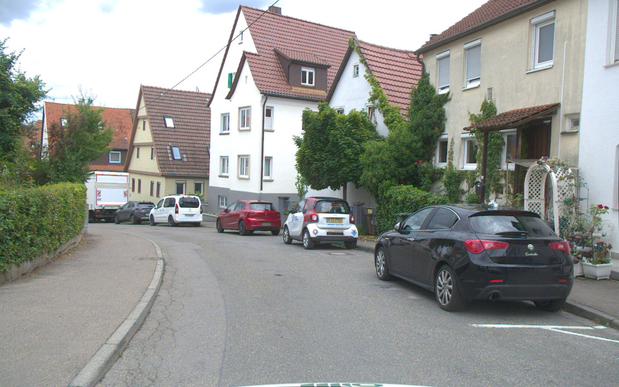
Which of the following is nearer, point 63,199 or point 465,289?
point 465,289

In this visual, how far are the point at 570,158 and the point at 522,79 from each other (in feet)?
8.90

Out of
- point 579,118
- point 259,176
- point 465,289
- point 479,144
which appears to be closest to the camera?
point 465,289

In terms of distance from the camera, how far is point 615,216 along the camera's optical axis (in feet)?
35.7

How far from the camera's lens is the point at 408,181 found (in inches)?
728

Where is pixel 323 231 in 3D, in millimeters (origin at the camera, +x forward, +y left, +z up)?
(15605, -263, -1161)

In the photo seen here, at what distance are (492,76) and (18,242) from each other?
12.6m

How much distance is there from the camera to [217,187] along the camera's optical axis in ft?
123

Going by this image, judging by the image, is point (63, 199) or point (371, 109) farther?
point (371, 109)

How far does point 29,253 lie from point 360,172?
1408 cm

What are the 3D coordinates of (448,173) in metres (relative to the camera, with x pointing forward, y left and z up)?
(16.56, -4.27, 0.51)

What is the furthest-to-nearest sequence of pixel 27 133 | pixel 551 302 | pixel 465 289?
pixel 27 133, pixel 551 302, pixel 465 289

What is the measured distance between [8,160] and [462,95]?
1660 cm

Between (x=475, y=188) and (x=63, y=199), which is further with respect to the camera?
(x=475, y=188)

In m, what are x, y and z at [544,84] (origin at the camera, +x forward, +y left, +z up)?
(13.12, -5.78, 2.53)

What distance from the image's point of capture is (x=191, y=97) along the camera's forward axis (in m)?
45.1

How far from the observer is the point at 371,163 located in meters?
18.6

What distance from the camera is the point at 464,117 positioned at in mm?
16420

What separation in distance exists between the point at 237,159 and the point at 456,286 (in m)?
27.1

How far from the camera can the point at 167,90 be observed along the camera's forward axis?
44115mm

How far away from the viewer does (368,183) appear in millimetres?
18867

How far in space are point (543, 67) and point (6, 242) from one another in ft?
40.4

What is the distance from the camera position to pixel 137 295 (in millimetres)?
7168
